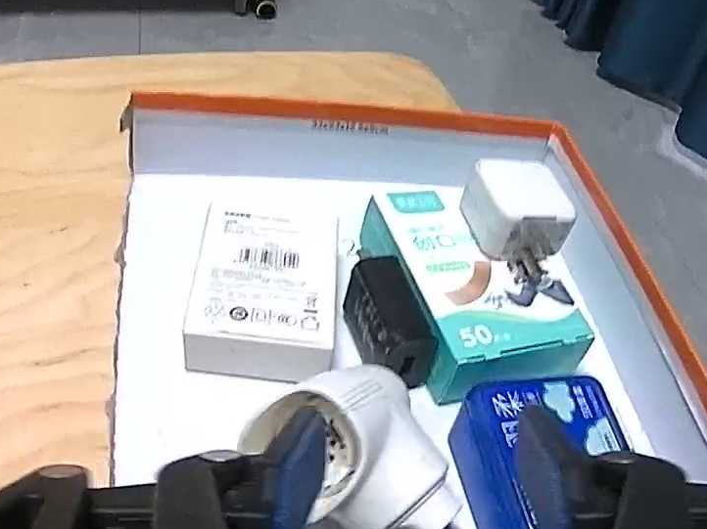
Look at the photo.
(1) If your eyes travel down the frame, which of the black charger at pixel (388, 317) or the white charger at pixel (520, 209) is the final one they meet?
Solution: the black charger
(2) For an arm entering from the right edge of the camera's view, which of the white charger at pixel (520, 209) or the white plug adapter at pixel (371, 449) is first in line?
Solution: the white charger
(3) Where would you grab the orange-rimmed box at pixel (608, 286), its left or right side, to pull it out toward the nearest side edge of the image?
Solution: right
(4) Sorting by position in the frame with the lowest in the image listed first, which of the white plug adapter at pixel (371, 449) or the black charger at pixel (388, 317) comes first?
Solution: the white plug adapter
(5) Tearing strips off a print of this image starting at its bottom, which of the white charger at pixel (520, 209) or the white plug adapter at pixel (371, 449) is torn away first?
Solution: the white plug adapter
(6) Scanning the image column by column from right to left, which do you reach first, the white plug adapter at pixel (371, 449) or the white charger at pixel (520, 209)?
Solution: the white charger
